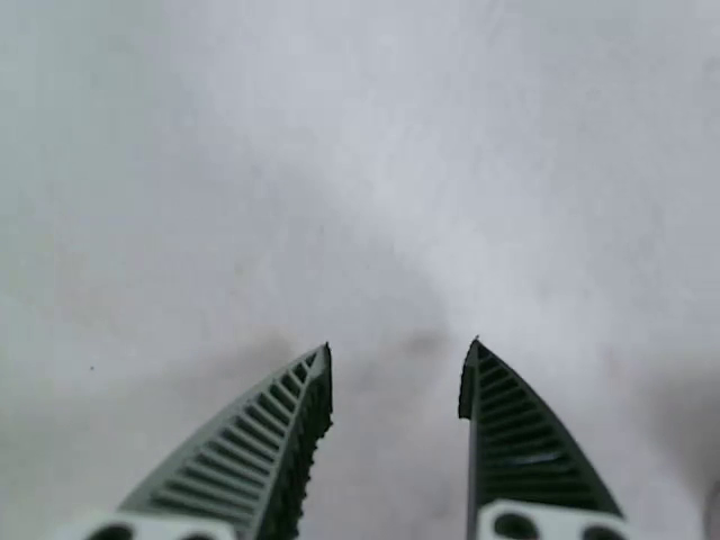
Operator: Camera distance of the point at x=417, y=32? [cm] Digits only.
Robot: 14
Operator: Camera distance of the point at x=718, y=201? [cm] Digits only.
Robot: 15
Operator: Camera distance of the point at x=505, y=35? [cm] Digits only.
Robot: 14
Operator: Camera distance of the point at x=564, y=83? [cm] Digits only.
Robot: 14
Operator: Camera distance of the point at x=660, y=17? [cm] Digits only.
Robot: 14
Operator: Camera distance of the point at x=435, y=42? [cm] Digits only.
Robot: 14
